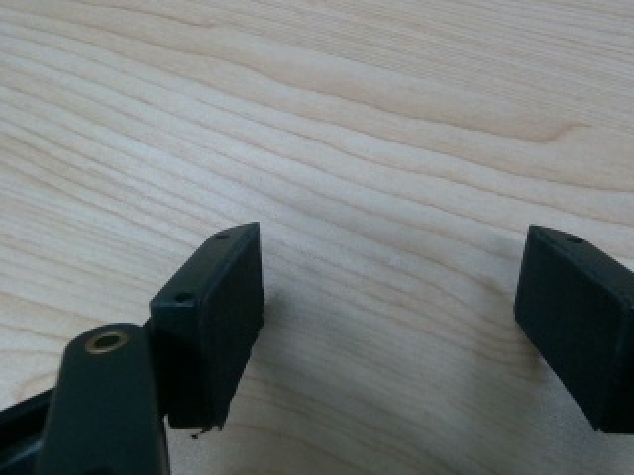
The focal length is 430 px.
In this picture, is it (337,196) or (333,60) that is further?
(333,60)

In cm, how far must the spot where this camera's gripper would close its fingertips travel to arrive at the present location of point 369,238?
0.8

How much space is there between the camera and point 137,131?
0.463 ft

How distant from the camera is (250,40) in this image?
0.160 m

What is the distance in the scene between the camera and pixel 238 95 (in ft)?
0.479

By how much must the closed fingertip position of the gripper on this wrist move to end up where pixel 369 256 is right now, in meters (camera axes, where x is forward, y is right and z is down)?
(0.002, -0.003, -0.001)

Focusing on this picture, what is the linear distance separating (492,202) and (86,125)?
12.9 cm

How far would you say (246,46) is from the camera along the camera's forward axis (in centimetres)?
15.8

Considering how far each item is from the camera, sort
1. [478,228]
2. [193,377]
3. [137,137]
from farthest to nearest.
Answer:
[137,137], [478,228], [193,377]

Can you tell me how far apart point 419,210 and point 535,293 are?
0.044 m

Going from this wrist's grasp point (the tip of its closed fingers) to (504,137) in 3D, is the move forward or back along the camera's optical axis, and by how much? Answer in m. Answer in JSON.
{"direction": "forward", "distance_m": 0.019}

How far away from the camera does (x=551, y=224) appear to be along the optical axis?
0.115 m

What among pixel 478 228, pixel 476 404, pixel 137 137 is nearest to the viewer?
pixel 476 404

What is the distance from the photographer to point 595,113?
0.436 feet

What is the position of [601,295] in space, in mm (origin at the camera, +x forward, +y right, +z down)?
(64, 45, 9)

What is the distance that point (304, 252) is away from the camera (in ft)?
0.380

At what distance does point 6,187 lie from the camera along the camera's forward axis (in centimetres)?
13.3

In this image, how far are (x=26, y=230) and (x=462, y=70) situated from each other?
14.4 centimetres

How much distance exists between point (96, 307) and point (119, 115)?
0.067 metres

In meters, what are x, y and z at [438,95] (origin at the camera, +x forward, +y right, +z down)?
(0.141, 0.041, -0.047)

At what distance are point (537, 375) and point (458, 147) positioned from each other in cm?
6.9

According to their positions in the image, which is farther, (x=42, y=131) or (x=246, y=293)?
(x=42, y=131)

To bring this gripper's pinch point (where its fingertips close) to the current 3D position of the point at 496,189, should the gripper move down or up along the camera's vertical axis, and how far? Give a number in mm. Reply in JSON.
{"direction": "up", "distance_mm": 21}

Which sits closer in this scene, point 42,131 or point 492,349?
point 492,349

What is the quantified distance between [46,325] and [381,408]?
84mm

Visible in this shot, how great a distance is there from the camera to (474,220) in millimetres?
117

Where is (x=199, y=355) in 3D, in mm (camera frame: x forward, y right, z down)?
(66, -17, 18)
